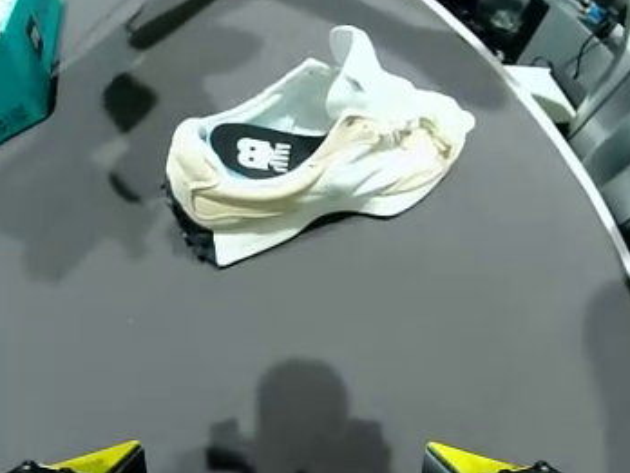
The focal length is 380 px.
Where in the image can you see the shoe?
(315, 151)

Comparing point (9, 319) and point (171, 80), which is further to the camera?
point (171, 80)

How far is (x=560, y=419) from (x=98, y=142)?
546 millimetres

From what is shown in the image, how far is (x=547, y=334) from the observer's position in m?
0.318

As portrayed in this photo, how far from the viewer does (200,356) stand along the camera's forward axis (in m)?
0.274

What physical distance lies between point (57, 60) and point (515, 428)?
0.717 meters

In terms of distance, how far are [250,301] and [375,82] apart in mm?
189

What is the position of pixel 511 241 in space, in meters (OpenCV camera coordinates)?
(0.201, -0.002, 0.359)

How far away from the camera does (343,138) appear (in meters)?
0.253

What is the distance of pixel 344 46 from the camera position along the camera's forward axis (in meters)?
0.245

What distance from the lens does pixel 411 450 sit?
258 millimetres

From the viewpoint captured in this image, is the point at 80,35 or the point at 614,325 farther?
the point at 80,35

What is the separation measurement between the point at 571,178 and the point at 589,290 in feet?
0.526

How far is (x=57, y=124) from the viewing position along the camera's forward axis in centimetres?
36.8

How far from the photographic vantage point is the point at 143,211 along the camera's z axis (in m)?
0.325

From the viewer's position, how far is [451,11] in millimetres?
1970

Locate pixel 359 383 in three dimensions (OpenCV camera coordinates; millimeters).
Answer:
(35, 112, 279)
